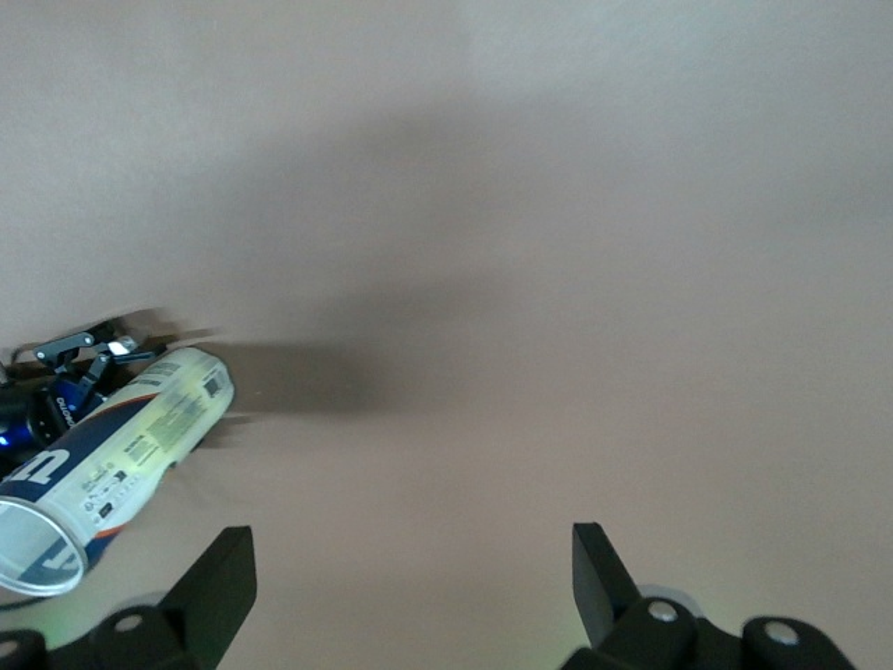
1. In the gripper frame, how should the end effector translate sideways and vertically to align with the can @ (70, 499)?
206 millimeters left, then 50 millimeters down
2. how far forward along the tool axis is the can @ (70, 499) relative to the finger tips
141 millimeters
